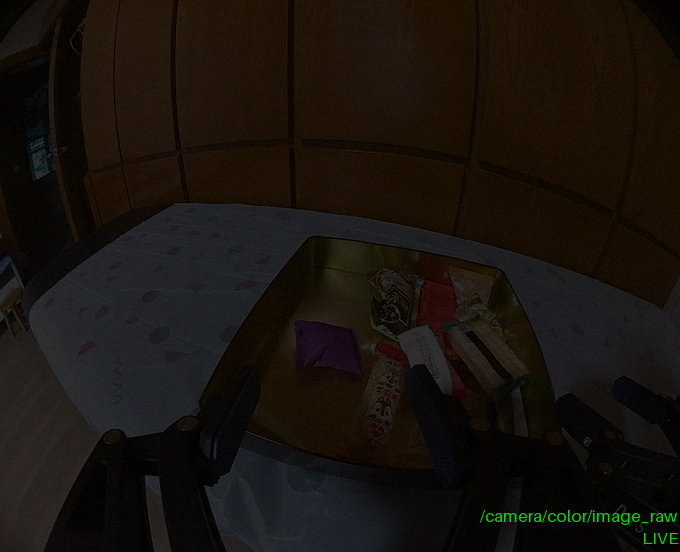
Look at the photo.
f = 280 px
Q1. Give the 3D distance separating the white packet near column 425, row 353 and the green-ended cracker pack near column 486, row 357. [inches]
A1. 2.4 in.

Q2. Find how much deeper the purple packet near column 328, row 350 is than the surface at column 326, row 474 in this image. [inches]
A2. 2.5 in.

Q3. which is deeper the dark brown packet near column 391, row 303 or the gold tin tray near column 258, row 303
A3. The dark brown packet.

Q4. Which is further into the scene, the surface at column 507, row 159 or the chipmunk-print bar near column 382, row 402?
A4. The surface at column 507, row 159.

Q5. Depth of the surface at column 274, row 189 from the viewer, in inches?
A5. 25.2 in.

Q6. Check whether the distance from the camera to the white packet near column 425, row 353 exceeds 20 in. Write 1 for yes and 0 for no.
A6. 0

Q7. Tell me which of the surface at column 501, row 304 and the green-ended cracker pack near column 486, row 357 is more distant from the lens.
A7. The surface at column 501, row 304.

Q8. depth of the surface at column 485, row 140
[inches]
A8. 17.2 in.

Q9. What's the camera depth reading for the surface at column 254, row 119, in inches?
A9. 21.9 in.

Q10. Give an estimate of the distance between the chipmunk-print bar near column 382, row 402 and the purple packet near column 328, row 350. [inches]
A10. 2.6 in.

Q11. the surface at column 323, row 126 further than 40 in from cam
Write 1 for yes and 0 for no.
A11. 0

